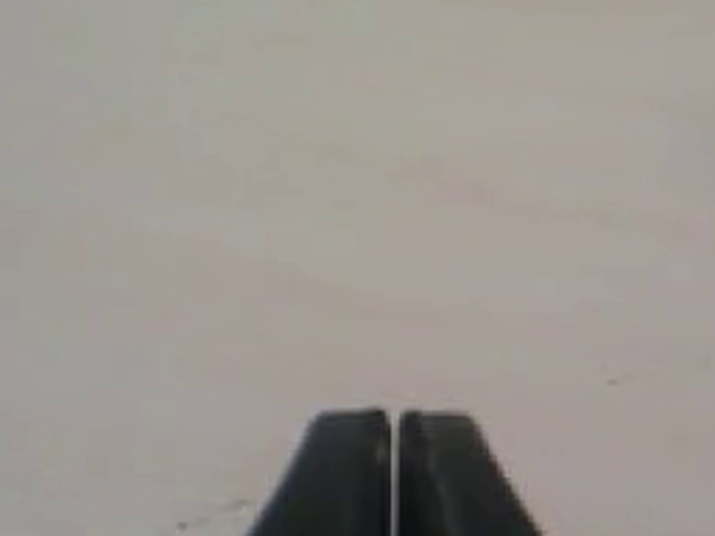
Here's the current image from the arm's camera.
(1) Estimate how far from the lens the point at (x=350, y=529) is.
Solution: 3.7 inches or so.
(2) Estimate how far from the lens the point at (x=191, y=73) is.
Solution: 19.3 inches or so.
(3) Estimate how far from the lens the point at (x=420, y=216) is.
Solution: 17.0 inches or so.
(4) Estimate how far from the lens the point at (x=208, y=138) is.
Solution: 18.1 inches or so.
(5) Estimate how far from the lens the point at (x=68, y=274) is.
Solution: 15.9 inches or so.
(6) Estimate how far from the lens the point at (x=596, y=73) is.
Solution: 19.8 inches or so.
